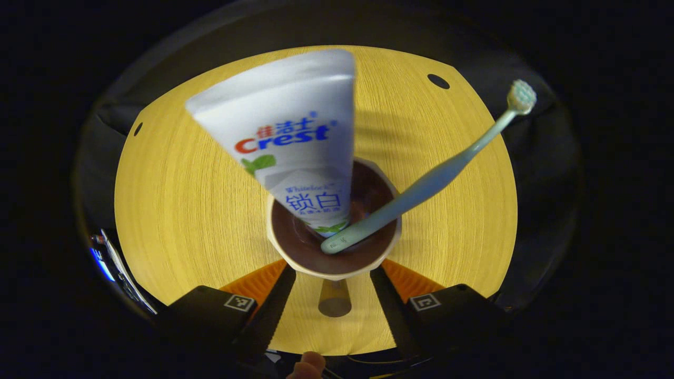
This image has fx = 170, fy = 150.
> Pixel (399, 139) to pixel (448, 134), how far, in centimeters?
Estimated: 12.6 centimeters.
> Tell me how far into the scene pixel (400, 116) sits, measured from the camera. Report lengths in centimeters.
25.4 centimeters.
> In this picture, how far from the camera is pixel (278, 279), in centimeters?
Depth: 9.6 centimeters.
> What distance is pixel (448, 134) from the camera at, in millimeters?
Its depth is about 263 millimeters.
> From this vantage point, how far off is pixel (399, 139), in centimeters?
About 25.3 centimeters from the camera.
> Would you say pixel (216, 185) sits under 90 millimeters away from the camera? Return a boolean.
false
